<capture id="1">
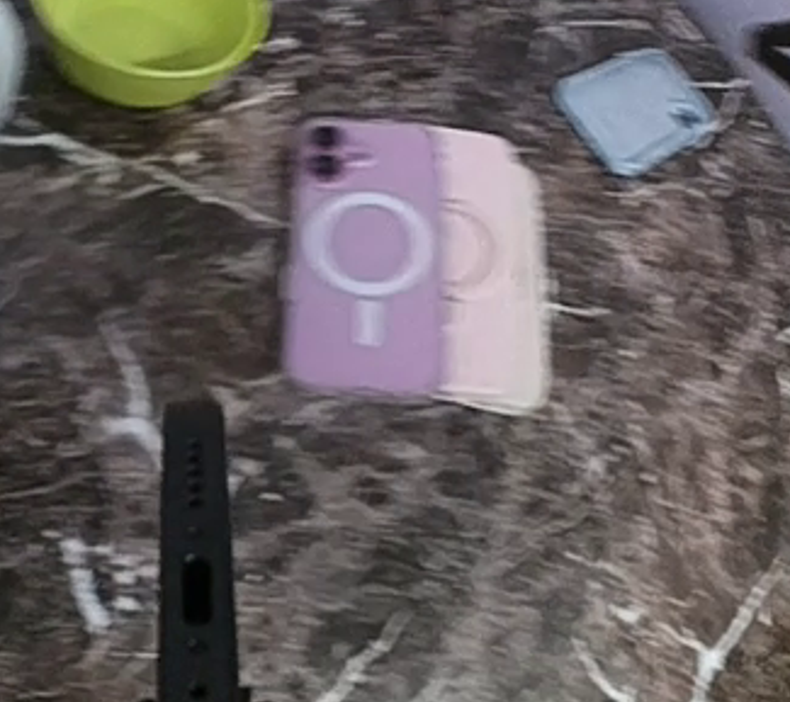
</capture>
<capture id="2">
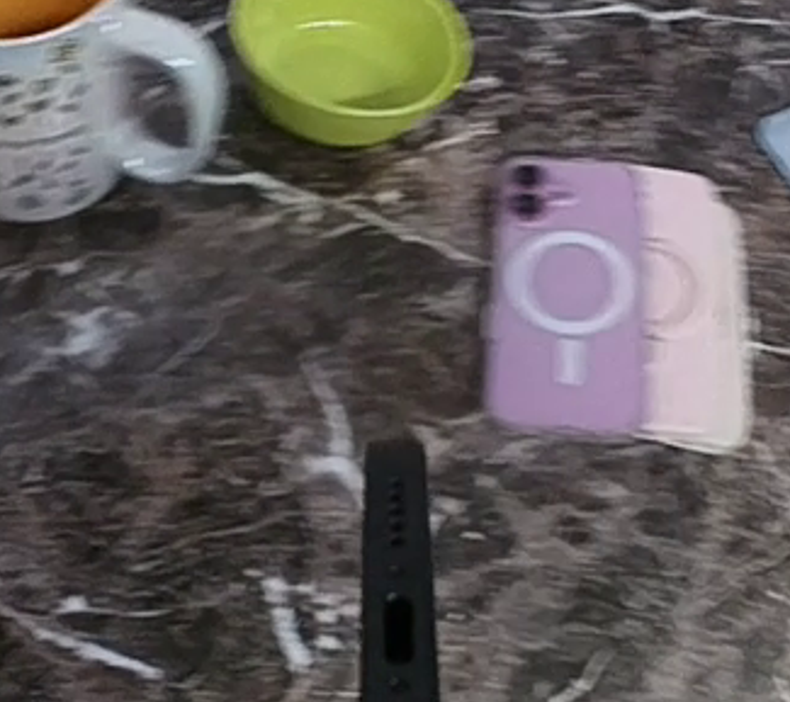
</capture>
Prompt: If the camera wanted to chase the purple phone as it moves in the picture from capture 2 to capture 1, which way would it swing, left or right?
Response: left

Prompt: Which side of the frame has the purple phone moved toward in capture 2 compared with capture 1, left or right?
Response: right

